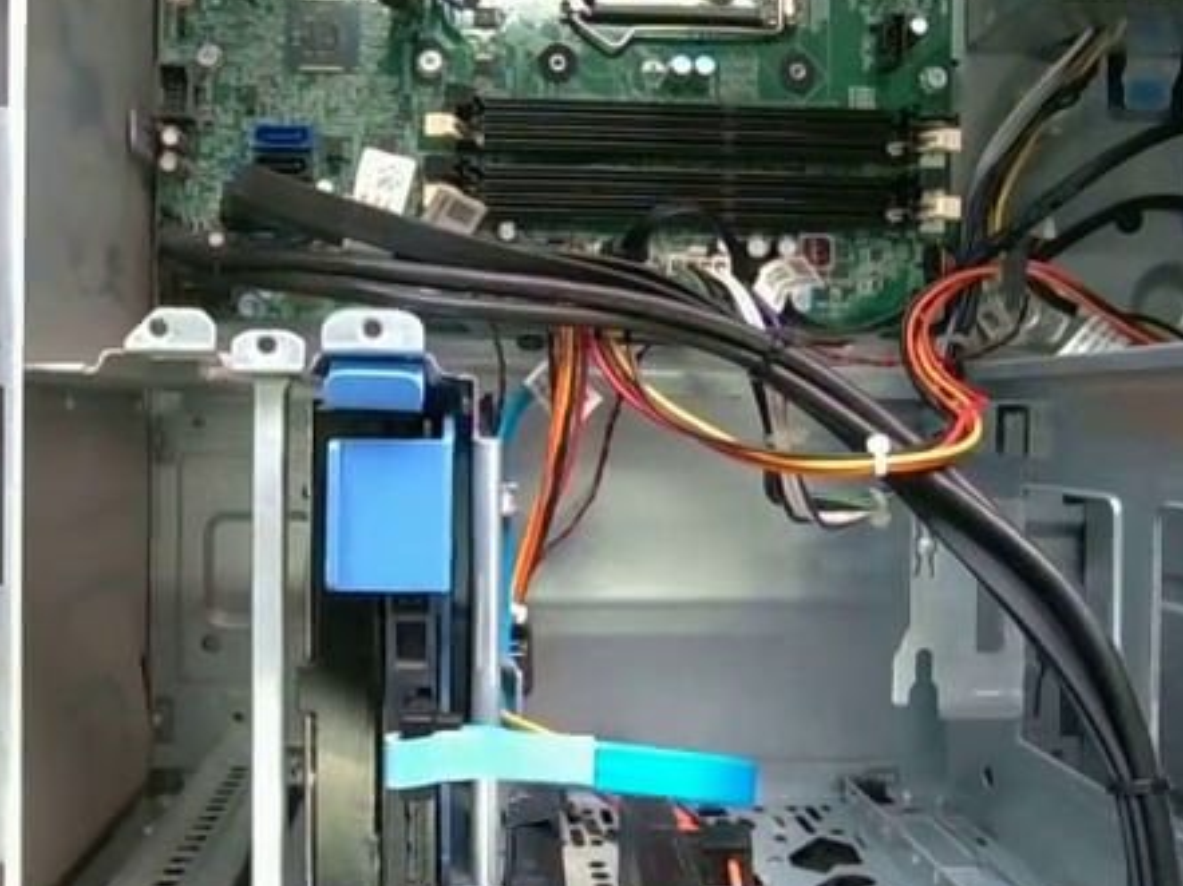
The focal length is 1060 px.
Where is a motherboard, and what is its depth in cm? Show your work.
Pixel: (547, 6)
Edge pixels: (161, 46), (951, 46)
Apparent size = 951 - 161 = 790 px
Actual size ≈ 24.4 cm
Depth = focal length · actual size / apparent size = 1060 · 24.4 / 790 = 32.7 cm
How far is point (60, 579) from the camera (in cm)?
25.0
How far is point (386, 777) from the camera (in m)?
0.171
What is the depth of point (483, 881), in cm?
19.2
